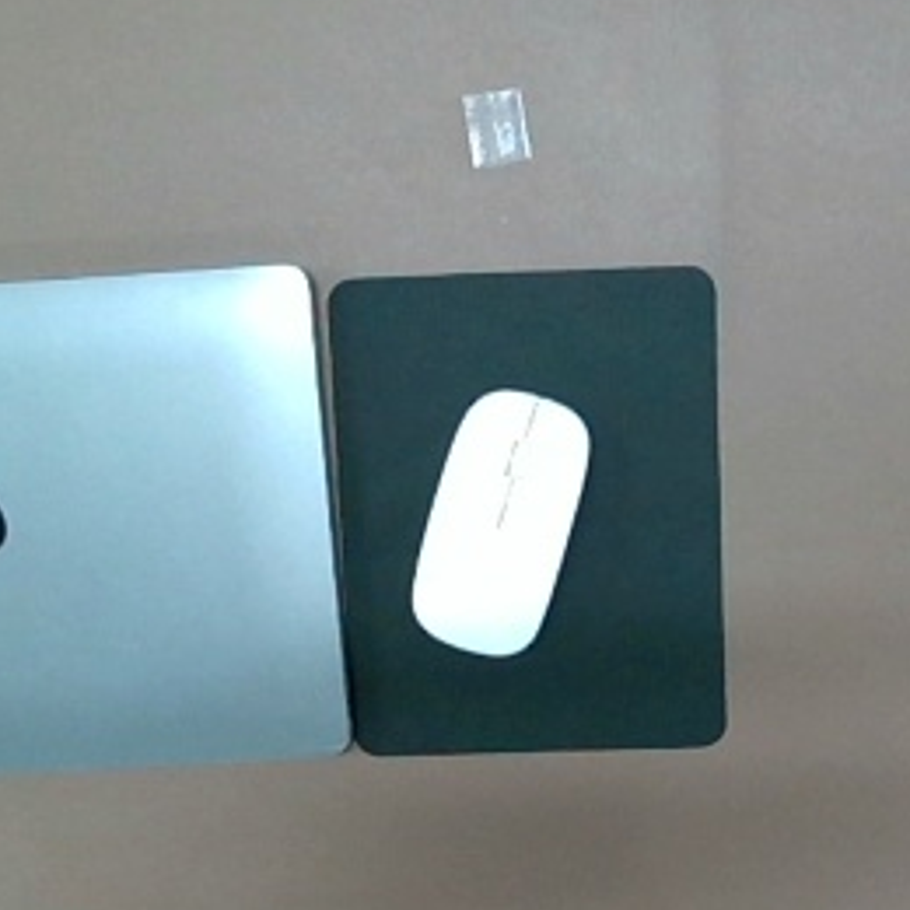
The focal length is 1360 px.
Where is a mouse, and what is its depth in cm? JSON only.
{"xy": [505, 502], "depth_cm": 56.1}
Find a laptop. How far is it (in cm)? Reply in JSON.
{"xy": [8, 523], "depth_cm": 57.6}
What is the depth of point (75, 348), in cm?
56.5
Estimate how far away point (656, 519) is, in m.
0.582
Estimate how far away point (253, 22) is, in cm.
55.6
